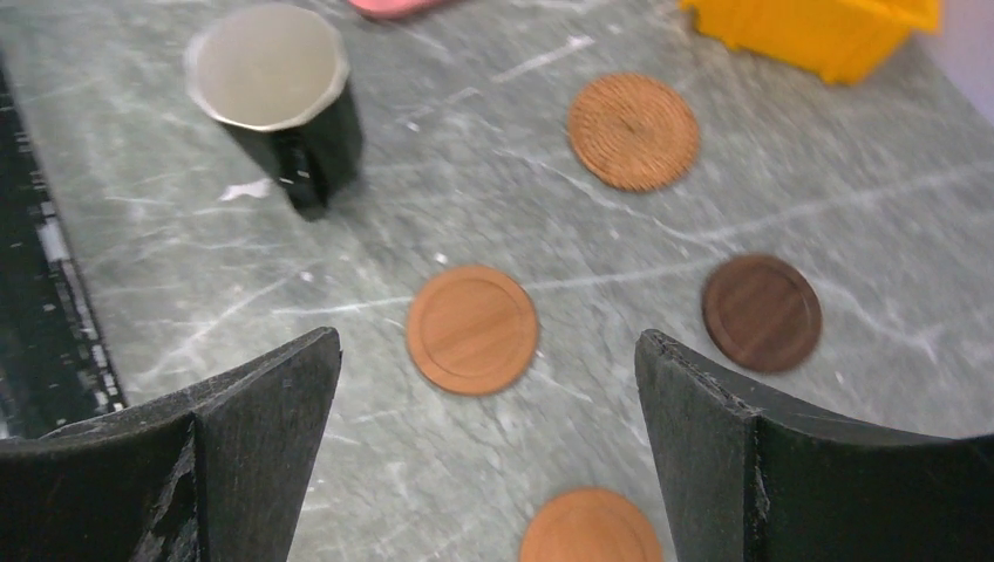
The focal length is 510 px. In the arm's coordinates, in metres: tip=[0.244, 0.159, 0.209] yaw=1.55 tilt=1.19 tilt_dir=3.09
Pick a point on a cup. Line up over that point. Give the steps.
Cup: pixel (267, 61)
Going straight down, the gripper lands at: (477, 402)
Error right in the image: about -0.123 m
Error up in the image: about 0.177 m
Image right, in the arm's axes = (cos(yaw), sin(yaw)) = (cos(1.55), sin(1.55)) = (0.021, 1.000)
Image up, in the arm's axes = (-sin(yaw), cos(yaw)) = (-1.000, 0.021)
Move = error right * image right + error up * image up = -0.123 * (0.021, 1.000) + 0.177 * (-1.000, 0.021) = (-0.180, -0.119) m
Goal = tip + move = (0.244, 0.159) + (-0.180, -0.119) = (0.064, 0.040) m
Length of the move = sqrt((-0.180)^2 + (-0.119)^2) = 0.216 m
Lined up before the move (within 0.02 m)? 0.216 >= 0.02, so no
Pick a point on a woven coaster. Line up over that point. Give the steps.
Woven coaster: pixel (633, 134)
Going straight down, the gripper lands at: (477, 402)
Error right in the image: about 0.121 m
Error up in the image: about 0.209 m
Image right, in the arm's axes = (cos(yaw), sin(yaw)) = (cos(1.55), sin(1.55)) = (0.021, 1.000)
Image up, in the arm's axes = (-sin(yaw), cos(yaw)) = (-1.000, 0.021)
Move = error right * image right + error up * image up = 0.121 * (0.021, 1.000) + 0.209 * (-1.000, 0.021) = (-0.206, 0.125) m
Goal = tip + move = (0.244, 0.159) + (-0.206, 0.125) = (0.038, 0.284) m
Length of the move = sqrt((-0.206)^2 + 0.125^2) = 0.241 m
Lined up before the move (within 0.02 m)? 0.241 >= 0.02, so no
